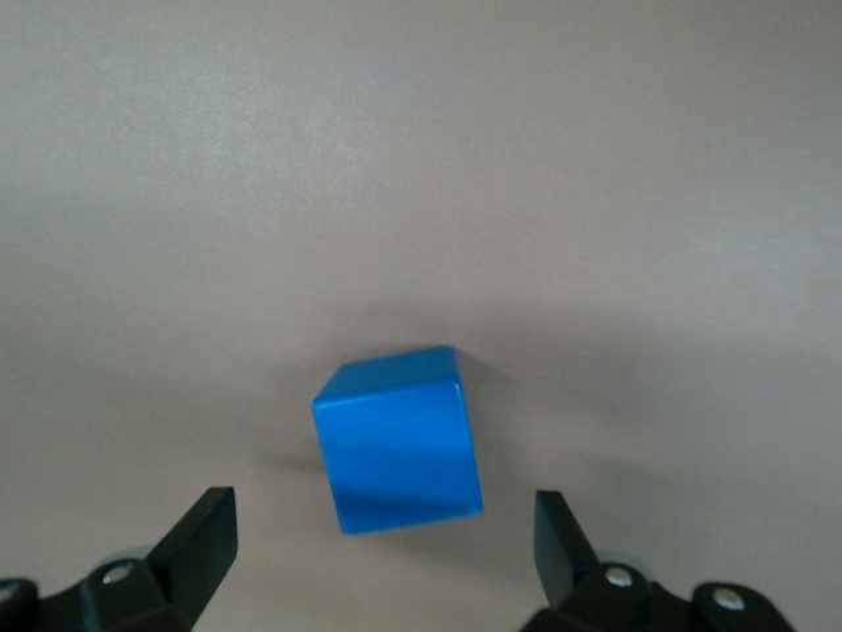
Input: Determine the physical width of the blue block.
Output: ~48 millimetres.
